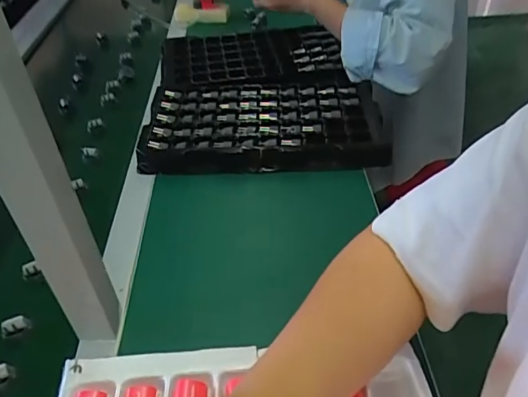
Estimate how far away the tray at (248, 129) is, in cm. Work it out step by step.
Opposite edges: (136, 151), (390, 144)
Real size ≈ 40.5 cm
Size in pixels = √((390 - 136)² + (151 - 144)²) = 254 px
Focal length ≈ 480 px
Depth = focal length × real size / size in pixels = 480 × 40.5 / 254 = 76.5 cm
